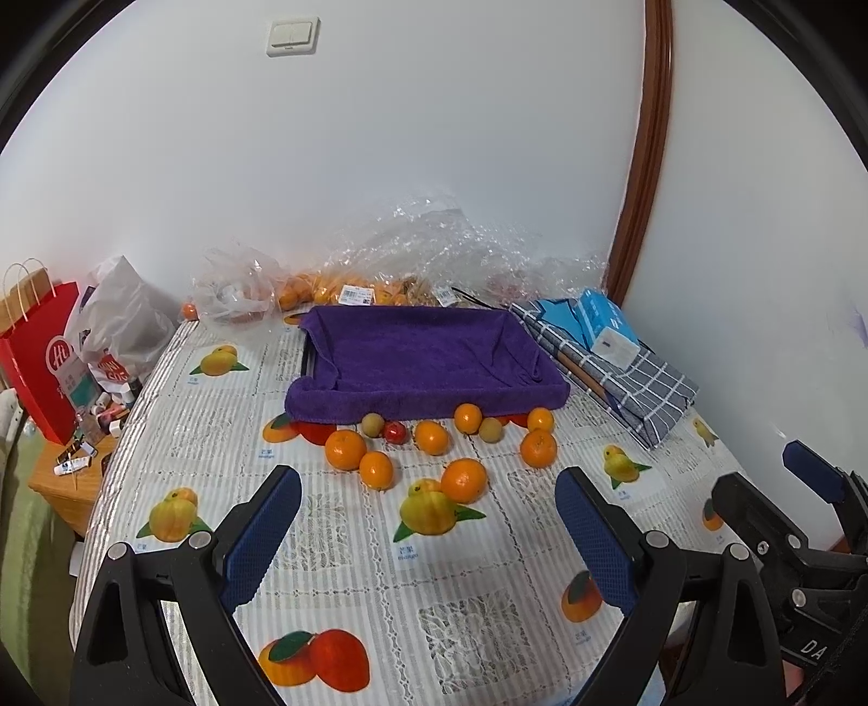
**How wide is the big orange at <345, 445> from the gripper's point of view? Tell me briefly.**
Best guess: 1.5 inches.

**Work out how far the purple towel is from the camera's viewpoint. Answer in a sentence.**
It's roughly 17.7 inches from the lens.

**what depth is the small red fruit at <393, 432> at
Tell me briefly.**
Maybe 13.2 inches.

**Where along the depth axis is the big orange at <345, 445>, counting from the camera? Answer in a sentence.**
It's roughly 11.8 inches from the lens.

